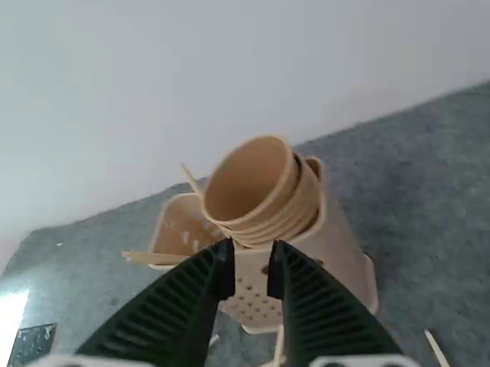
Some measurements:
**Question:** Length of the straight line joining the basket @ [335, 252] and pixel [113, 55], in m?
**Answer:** 0.372 m

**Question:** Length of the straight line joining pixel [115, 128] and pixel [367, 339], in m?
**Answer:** 0.544 m

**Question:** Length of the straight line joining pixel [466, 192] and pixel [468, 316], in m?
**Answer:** 0.127 m

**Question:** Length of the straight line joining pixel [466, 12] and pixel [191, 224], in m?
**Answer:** 0.360 m

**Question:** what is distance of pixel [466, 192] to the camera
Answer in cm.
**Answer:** 37.3 cm

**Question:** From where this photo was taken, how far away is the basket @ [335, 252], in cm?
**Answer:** 26.7 cm

